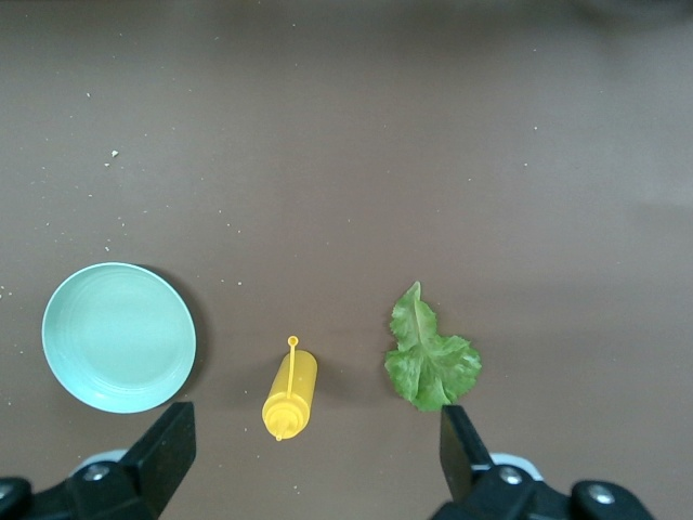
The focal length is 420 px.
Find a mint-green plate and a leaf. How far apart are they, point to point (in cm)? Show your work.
Mint-green plate: pixel (119, 329), depth ≈ 54.9 cm
Leaf: pixel (431, 368), depth ≈ 54.8 cm
Gap in the image plane ≈ 41.4 cm
Depth gap = 54.9 - 54.8 = 0.1 cm
Distance = sqrt(gap in the image plane^2 + depth gap^2) = sqrt(41.4^2 + 0.1^2) = 41.4 cm
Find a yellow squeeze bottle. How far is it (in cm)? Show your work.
Position in the image: (289, 400)
Edge pixels: (273, 383), (312, 398)
Span in the image = sqrt((312 - 273)^2 + (398 - 383)^2) = 42 px
Real span ≈ 4.5 cm
Depth = focal length * real span / span in the image = 420 * 4.5 / 42 = 45.0 cm
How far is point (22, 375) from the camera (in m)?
0.56
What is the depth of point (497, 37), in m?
0.51
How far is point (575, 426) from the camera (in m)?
0.57
